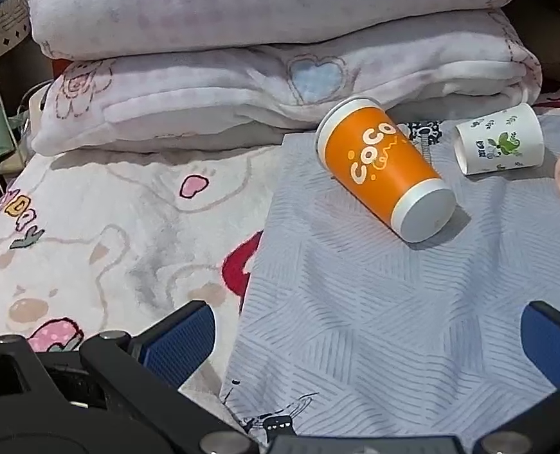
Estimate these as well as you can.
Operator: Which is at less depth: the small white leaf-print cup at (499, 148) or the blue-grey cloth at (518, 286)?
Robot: the blue-grey cloth
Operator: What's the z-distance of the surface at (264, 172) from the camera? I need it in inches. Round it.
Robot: 22in
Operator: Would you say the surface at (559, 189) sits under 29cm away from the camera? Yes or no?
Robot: no
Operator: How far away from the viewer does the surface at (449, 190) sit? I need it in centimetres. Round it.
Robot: 38cm
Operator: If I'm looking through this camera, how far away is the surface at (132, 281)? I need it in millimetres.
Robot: 400mm
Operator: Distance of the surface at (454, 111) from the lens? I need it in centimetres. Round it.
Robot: 53cm
